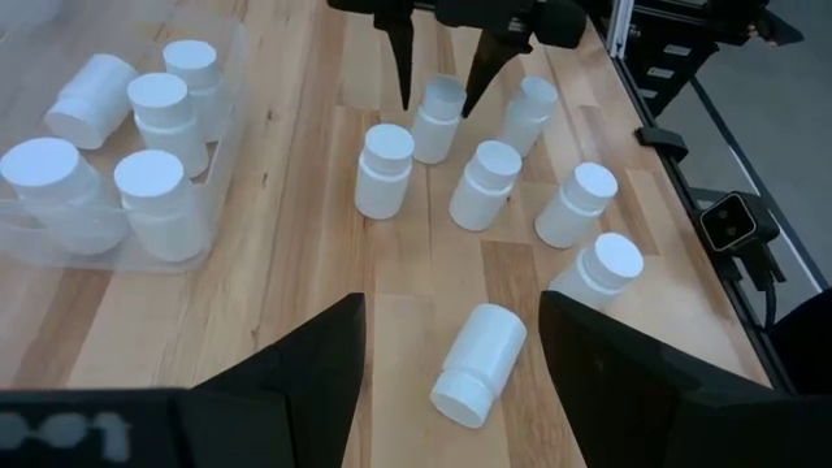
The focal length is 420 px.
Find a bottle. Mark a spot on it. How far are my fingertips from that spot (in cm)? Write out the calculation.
Where the fingertips would meet: pixel (458, 311), depth ≈ 11.0 cm
Bottle: pixel (492, 168), depth ≈ 30.6 cm
Forward = object depth - fingertip depth = 30.6 - 11.0 = 19.6 cm
Right of the fingertips ≈ 4.3 cm
Down from the fingertips ≈ -7.0 cm
Straight-line distance = √(forward² + right² + down²) = √(19.6² + 4.3² + (-7.0)²) = 21.3 cm
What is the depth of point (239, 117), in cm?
34.8
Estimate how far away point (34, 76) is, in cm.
35.7
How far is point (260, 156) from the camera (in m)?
0.357
